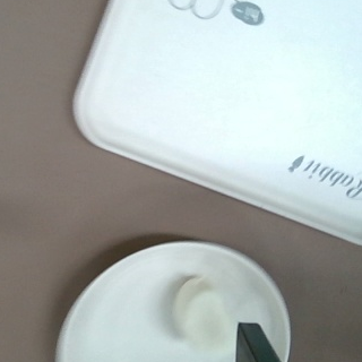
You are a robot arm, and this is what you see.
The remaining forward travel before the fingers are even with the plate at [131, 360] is 20.8 centimeters.
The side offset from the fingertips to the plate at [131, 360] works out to 0.7 centimeters right.
